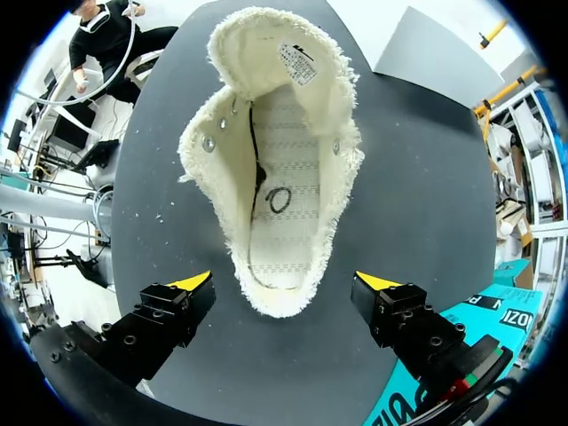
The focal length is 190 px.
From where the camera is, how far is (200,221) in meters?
0.18

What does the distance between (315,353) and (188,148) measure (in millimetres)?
231

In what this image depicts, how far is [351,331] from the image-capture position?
171 millimetres

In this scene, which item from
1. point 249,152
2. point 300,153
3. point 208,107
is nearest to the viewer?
point 208,107

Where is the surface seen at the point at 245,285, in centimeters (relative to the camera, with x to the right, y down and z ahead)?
(-3.0, 5.6, 13.1)

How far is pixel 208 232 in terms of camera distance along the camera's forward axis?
0.18 metres

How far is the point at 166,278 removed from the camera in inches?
6.84

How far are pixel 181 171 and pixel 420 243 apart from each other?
11.56 inches

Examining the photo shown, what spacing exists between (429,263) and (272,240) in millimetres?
202

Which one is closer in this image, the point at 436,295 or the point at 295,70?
the point at 295,70

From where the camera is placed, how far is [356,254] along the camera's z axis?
0.18m

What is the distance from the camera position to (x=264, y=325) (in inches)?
6.75

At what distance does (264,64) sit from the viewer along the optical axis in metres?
0.09

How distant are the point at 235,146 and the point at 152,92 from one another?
23.6 centimetres

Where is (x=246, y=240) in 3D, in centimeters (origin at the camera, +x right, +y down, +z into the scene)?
(-3.2, 2.5, 15.2)

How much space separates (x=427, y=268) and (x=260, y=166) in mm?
237

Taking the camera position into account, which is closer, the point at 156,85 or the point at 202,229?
the point at 202,229

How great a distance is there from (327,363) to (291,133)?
0.27 meters

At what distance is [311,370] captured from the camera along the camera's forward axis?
16.5 cm

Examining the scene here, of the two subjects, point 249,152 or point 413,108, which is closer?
point 249,152

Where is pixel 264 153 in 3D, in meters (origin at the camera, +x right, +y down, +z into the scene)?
(-0.020, -0.058, 0.185)

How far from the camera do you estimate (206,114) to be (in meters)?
0.09

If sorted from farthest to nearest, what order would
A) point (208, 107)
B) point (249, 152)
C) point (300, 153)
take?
point (300, 153), point (249, 152), point (208, 107)
